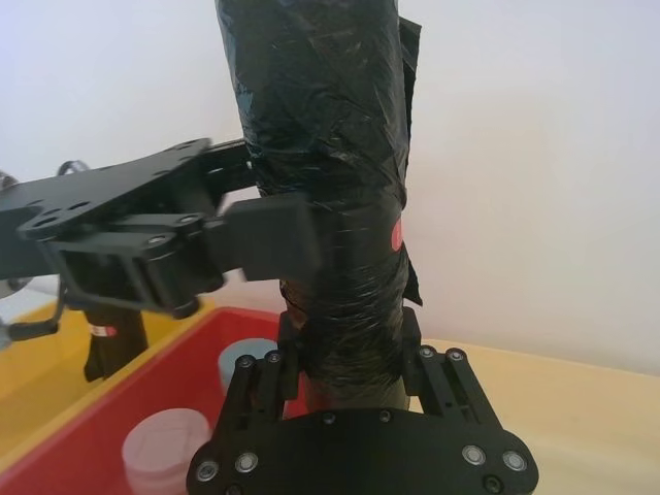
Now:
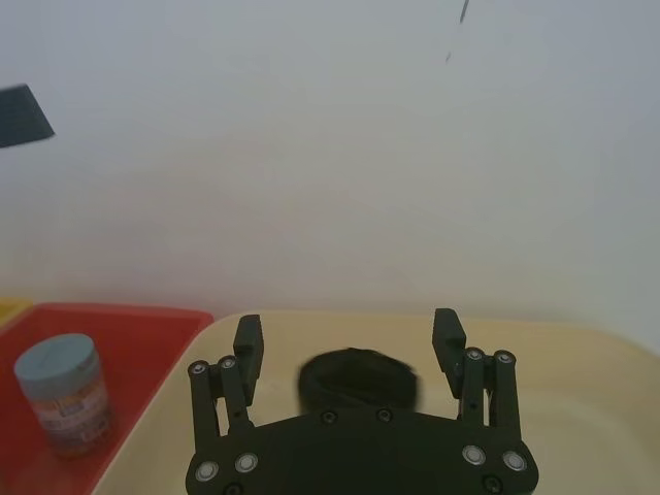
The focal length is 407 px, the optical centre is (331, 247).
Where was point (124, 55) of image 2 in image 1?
hidden
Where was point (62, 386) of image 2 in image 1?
hidden
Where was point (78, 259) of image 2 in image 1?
hidden
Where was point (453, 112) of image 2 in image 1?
out of view
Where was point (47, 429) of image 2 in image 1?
hidden
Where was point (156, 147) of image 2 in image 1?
hidden
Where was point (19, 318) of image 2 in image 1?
[208, 318]
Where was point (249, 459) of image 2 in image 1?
on the gripper
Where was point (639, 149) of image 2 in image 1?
out of view
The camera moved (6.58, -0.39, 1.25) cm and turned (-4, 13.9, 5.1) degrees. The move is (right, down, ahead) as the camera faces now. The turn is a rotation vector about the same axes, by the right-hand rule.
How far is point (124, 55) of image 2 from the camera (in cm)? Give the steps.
Match in image 1: hidden, so can't triangulate
Depth: about 30.7 cm
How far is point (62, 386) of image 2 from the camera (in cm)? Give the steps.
Match in image 1: hidden, so can't triangulate
Depth: about 27.7 cm
